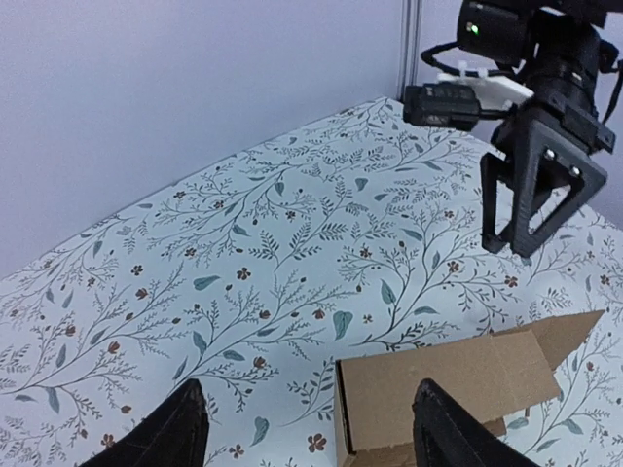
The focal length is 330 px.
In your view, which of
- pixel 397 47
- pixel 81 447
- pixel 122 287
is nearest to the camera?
pixel 81 447

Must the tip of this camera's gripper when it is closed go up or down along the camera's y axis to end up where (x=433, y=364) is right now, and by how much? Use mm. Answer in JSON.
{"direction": "down", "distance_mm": 31}

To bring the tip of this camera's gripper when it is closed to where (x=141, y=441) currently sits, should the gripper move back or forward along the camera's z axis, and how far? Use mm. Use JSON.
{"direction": "back", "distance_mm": 35}

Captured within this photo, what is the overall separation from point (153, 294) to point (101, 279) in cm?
8.9

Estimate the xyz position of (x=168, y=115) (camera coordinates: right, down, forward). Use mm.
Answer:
(-205, -165, 439)

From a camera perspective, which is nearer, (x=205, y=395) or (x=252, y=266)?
(x=205, y=395)

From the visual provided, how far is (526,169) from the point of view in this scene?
16.8 centimetres

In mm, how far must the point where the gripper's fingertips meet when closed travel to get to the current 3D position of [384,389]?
103

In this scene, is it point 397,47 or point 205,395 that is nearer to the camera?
point 205,395

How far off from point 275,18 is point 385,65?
300 millimetres

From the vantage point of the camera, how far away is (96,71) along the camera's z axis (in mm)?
334

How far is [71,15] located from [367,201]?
46.0 centimetres

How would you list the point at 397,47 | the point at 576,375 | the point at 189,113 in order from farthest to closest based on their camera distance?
the point at 397,47 > the point at 189,113 > the point at 576,375

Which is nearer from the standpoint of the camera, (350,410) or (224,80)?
(350,410)

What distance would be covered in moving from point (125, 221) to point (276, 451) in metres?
0.381

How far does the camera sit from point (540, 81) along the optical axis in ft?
0.602

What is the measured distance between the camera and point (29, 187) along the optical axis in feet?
1.138

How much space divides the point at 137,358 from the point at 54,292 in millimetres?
183

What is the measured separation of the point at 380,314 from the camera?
0.325 meters

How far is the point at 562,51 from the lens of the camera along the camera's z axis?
172 millimetres

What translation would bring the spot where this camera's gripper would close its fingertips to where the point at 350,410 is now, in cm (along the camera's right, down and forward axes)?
(2.4, 5.0, 7.5)

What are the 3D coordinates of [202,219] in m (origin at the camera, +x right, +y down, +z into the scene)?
(-0.144, -0.012, 0.438)

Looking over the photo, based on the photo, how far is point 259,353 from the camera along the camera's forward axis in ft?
0.990

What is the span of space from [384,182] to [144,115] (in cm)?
36.1

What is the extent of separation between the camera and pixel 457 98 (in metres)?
0.194

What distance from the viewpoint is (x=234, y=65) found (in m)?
0.457

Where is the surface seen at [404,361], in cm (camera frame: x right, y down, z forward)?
(5.9, 8.2, 18.8)
